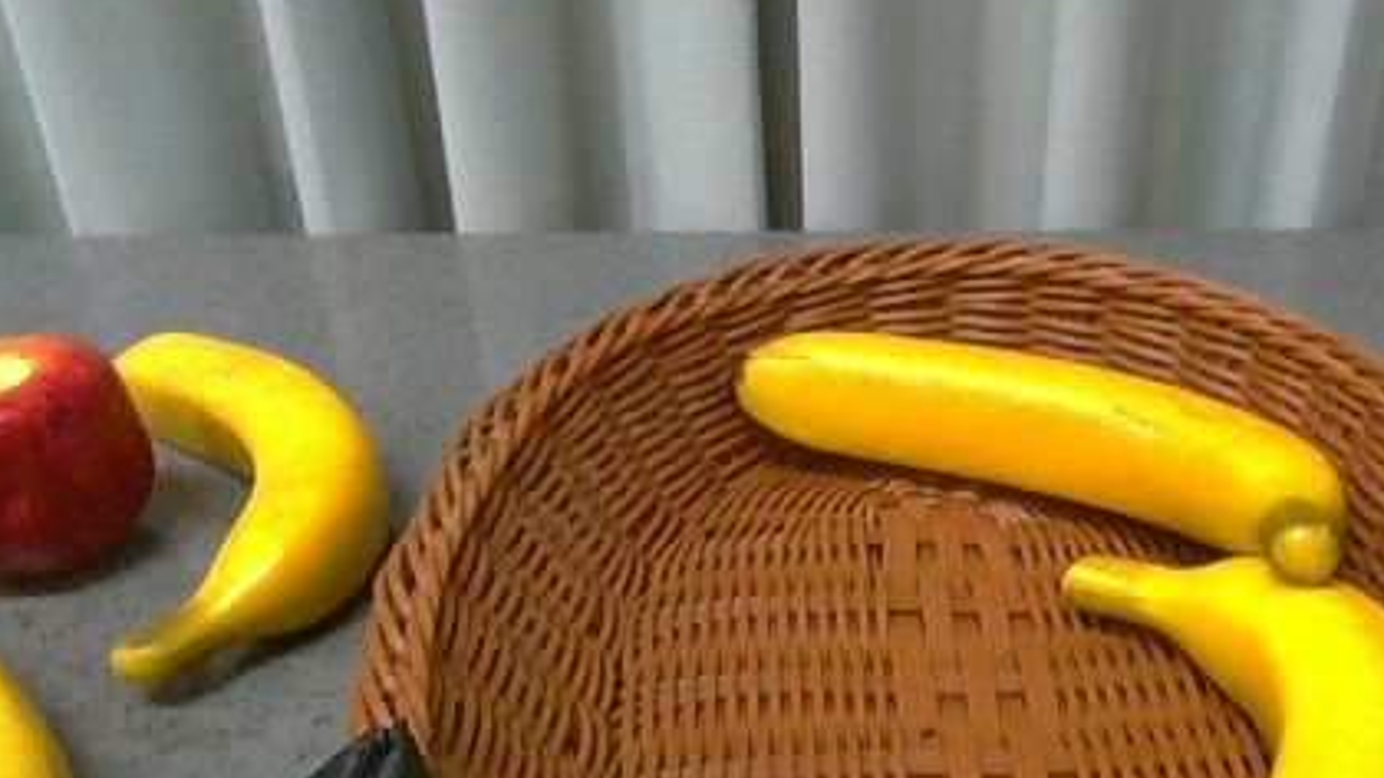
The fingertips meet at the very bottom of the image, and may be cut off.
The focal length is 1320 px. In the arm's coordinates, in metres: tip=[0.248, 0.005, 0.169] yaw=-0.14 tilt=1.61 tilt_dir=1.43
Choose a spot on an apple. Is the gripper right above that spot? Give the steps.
Apple: at (14, 463)
Spot straight below the gripper: below the picture
Error right in the picture ≈ -0.234 m
Error up in the picture ≈ 0.239 m
Picture right, in the arm's axes = (cos(yaw), sin(yaw)) = (cos(-0.14), sin(-0.14)) = (0.990, -0.140)
Picture up, in the arm's axes = (-sin(yaw), cos(yaw)) = (0.140, 0.990)
Move = error right × picture right + error up × picture up = -0.234 × (0.990, -0.140) + 0.239 × (0.140, 0.990) = (-0.198, 0.269) m
Goal = tip + move = (0.248, 0.005) + (-0.198, 0.269) = (0.050, 0.274) m
Distance to move = √((-0.198)² + 0.269²) = 0.334 m
Lined up (within 0.02 m)? 0.334 ≥ 0.02, so no
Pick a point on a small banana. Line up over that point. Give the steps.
Small banana: at (1174, 456)
Spot straight below the gripper: below the picture
Error right in the picture ≈ 0.084 m
Error up in the picture ≈ 0.232 m
Picture right, in the arm's axes = (cos(yaw), sin(yaw)) = (cos(-0.14), sin(-0.14)) = (0.990, -0.140)
Picture up, in the arm's axes = (-sin(yaw), cos(yaw)) = (0.140, 0.990)
Move = error right × picture right + error up × picture up = 0.084 × (0.990, -0.140) + 0.232 × (0.140, 0.990) = (0.116, 0.218) m
Goal = tip + move = (0.248, 0.005) + (0.116, 0.218) = (0.364, 0.223) m
Distance to move = √(0.116² + 0.218²) = 0.247 m
Lined up before the move (within 0.02 m)? 0.247 ≥ 0.02, so no
